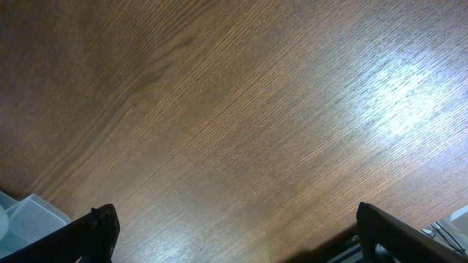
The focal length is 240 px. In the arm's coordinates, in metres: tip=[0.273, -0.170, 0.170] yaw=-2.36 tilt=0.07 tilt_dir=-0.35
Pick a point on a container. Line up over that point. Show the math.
Container: at (21, 215)
Where the gripper would land: (237, 103)
Offset right in the image ≈ -0.281 m
Offset up in the image ≈ -0.147 m
Image right, in the arm's axes = (cos(yaw), sin(yaw)) = (cos(-2.36), sin(-2.36)) = (-0.710, -0.704)
Image up, in the arm's axes = (-sin(yaw), cos(yaw)) = (0.704, -0.710)
Move = offset right × image right + offset up × image up = -0.281 × (-0.710, -0.704) + (-0.147) × (0.704, -0.710) = (0.096, 0.302) m
New position = tip + move = (0.273, -0.170) + (0.096, 0.302) = (0.369, 0.132) m
Length of the move = √(0.096² + 0.302²) = 0.317 m
Lined up to begin with (within 0.02 m)? 0.317 ≥ 0.02, so no
